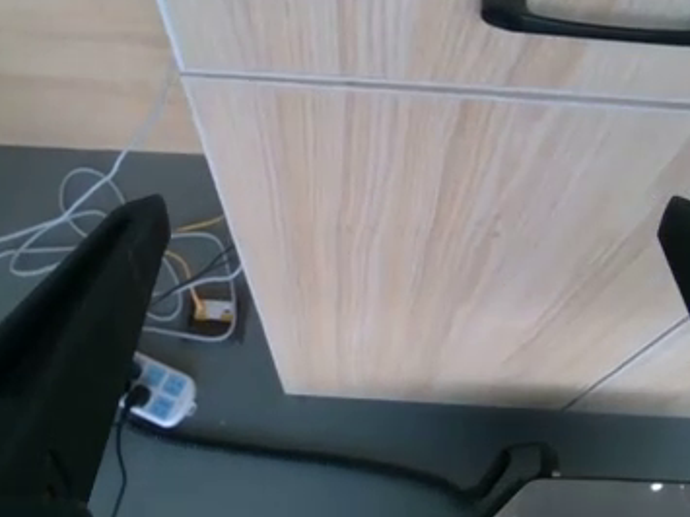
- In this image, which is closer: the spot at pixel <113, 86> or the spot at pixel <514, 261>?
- the spot at pixel <514, 261>
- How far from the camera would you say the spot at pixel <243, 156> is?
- about 17.5 inches
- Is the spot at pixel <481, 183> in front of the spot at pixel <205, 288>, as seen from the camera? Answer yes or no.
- yes
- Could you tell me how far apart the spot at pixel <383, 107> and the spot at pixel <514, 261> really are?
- about 9.0 inches
